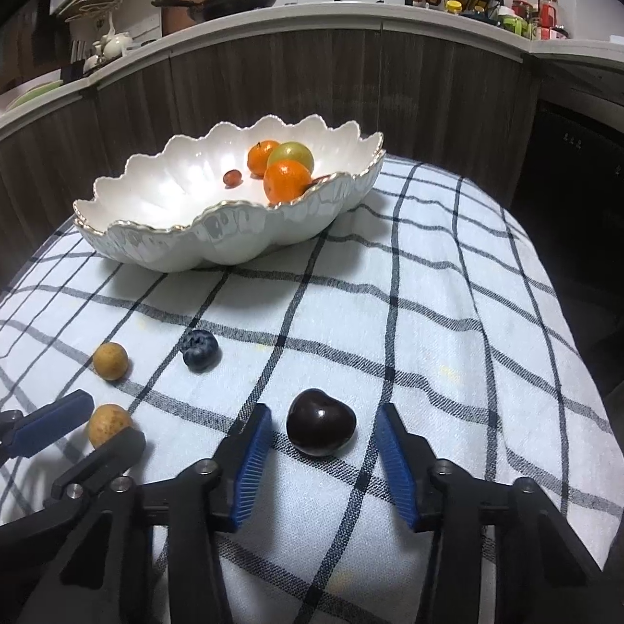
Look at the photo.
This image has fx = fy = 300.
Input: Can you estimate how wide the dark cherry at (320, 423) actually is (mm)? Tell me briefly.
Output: I'd estimate 26 millimeters.
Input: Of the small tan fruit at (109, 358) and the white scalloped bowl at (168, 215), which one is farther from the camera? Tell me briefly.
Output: The white scalloped bowl is further.
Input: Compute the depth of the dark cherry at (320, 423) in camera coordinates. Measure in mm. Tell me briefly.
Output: 108 millimeters, roughly.
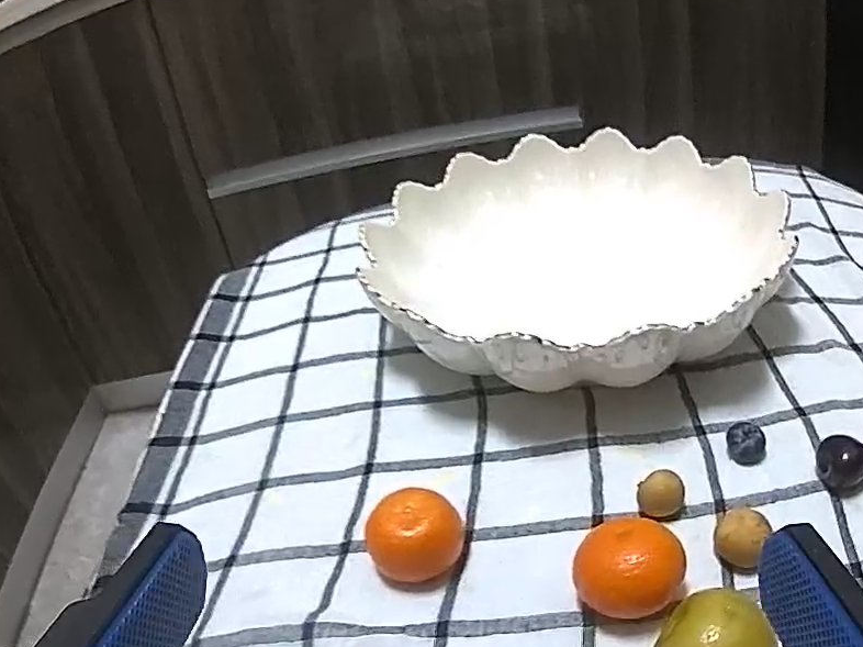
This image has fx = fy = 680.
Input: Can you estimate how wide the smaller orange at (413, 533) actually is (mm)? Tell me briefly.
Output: I'd estimate 44 millimeters.
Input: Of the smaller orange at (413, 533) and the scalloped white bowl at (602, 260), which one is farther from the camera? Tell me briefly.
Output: The scalloped white bowl is further.
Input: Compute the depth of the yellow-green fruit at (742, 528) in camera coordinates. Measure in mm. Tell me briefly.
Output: 268 millimeters, roughly.
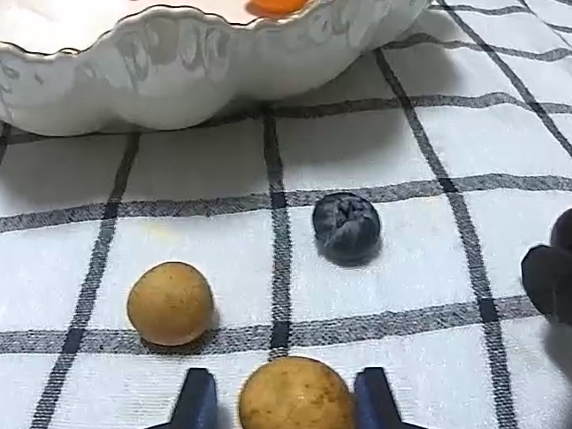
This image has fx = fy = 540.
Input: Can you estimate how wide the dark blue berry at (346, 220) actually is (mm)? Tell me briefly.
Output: I'd estimate 20 millimeters.
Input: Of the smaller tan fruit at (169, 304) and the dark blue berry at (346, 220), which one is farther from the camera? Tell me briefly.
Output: The dark blue berry is further.
